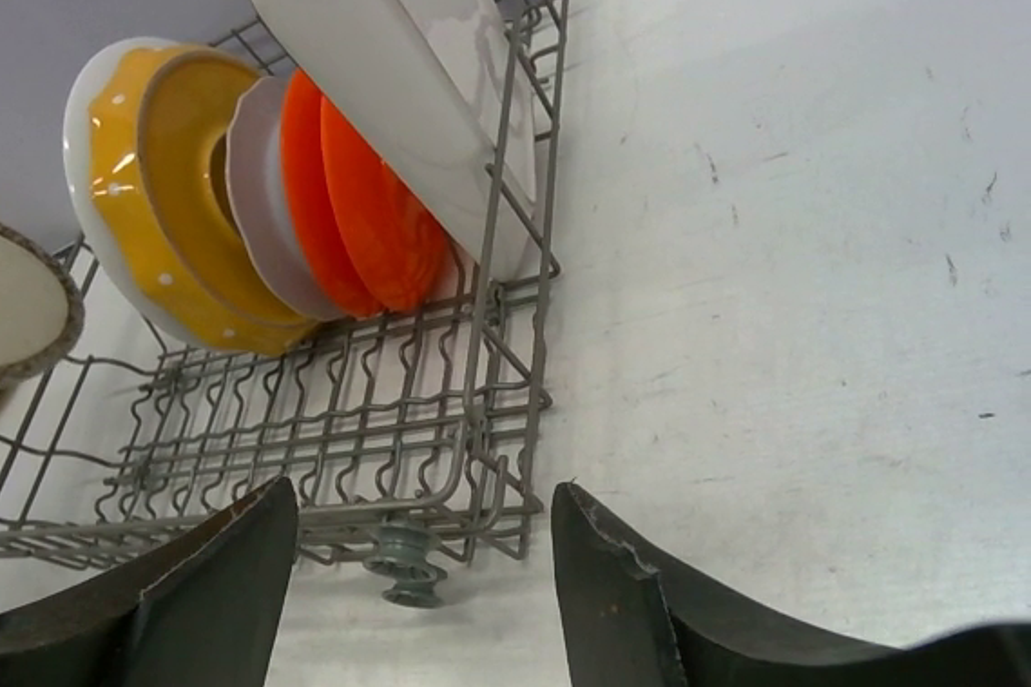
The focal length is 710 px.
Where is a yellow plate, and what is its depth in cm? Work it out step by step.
Pixel: (163, 113)
Edge pixels: (153, 49), (223, 347)
Size in pixels = √((223 - 153)² + (347 - 49)²) = 306 px
Actual size ≈ 16.8 cm
Distance from the camera = focal length × actual size / size in pixels = 710 × 16.8 / 306 = 39.0 cm
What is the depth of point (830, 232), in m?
0.333
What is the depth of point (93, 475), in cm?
58.0
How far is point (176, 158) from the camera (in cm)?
38.6
